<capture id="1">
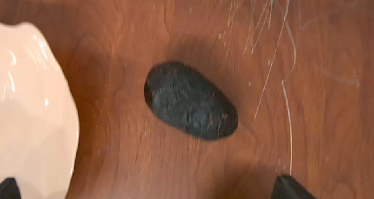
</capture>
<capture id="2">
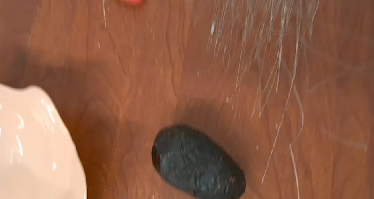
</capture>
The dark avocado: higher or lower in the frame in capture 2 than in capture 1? lower
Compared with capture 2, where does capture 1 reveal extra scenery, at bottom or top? bottom
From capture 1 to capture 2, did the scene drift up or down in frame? down
